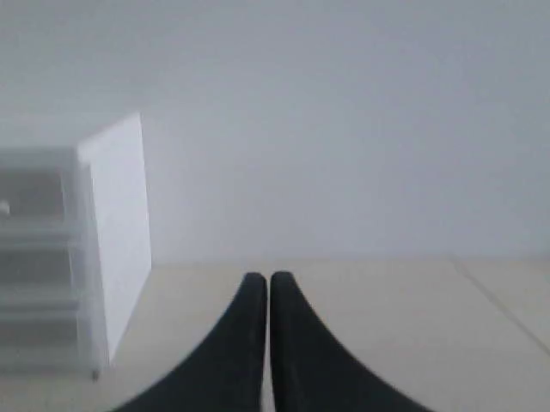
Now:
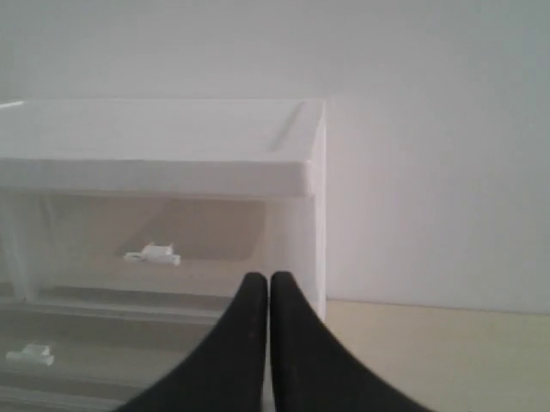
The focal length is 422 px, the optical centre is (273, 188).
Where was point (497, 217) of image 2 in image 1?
[258, 203]
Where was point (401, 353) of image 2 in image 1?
[193, 295]
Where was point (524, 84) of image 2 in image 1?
[262, 119]
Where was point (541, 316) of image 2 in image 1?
[294, 268]
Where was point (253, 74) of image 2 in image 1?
[85, 107]
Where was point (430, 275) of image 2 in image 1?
[222, 246]
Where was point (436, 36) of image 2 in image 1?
[206, 87]
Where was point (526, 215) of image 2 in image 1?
[275, 201]
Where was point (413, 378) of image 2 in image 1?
[195, 307]
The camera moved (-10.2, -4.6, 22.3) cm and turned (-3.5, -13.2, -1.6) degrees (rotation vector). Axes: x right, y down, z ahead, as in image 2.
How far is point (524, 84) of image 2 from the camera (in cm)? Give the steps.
Same point in image 1: (262, 119)
Lens distortion: small
With the camera's turn undone = (262, 119) rotated by (3.5, 13.2, 1.6) degrees = (363, 91)
Disparity in x = 363 - 524 = -161 px
Pixels from centre = 363 - 273 = 90 px
Depth = (focal length * move right - pixels from centre * move ahead) / disparity = (422 * (-10.2) - 90 * 22.3) / (-161) = (-4304.4 - 2007) / (-161) = -6311.4 / (-161) = 39.2 cm
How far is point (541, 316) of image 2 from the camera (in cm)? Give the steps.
Same point in image 1: (294, 268)
Lens distortion: small
With the camera's turn undone = (294, 268) rotated by (3.5, 13.2, 1.6) degrees = (392, 246)
Disparity in x = 392 - 541 = -149 px
Pixels from centre = 392 - 273 = 119 px
Depth = (focal length * move right - pixels from centre * move ahead) / disparity = (422 * (-10.2) - 119 * 22.3) / (-149) = (-4304.4 - 2653.7) / (-149) = -6958.1 / (-149) = 46.7 cm
